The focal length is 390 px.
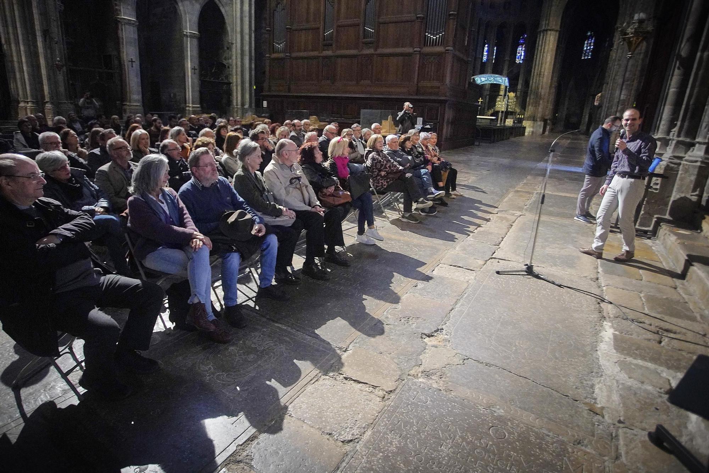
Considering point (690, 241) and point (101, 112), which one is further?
point (101, 112)

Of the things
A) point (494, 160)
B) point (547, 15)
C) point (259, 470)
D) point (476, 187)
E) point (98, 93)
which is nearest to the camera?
point (259, 470)

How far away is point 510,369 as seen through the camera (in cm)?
266

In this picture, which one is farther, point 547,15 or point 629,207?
point 547,15

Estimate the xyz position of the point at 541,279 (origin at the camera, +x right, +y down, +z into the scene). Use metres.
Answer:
(1.95, 0.45, 4.10)

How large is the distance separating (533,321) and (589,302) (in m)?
0.78

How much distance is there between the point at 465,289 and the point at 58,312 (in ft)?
10.5

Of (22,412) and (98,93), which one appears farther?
(98,93)

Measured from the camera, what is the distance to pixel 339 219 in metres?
4.27

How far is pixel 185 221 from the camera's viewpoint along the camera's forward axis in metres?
3.02

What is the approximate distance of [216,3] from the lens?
18.0 meters

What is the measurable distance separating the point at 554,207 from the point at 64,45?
16479 millimetres

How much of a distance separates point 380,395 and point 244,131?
307 inches

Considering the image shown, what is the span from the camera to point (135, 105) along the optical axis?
1495 cm

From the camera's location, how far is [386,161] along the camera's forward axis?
5766mm

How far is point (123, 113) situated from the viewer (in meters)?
15.2

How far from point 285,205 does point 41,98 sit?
13.4 metres

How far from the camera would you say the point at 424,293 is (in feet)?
12.2

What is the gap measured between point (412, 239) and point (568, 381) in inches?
114

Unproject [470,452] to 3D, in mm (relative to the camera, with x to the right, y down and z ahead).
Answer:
(583, 1085, 1979)

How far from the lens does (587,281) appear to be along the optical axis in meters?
4.13

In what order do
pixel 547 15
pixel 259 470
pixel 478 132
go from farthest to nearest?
pixel 547 15 > pixel 478 132 > pixel 259 470

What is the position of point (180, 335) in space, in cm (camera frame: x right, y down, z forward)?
(-130, 74, 292)
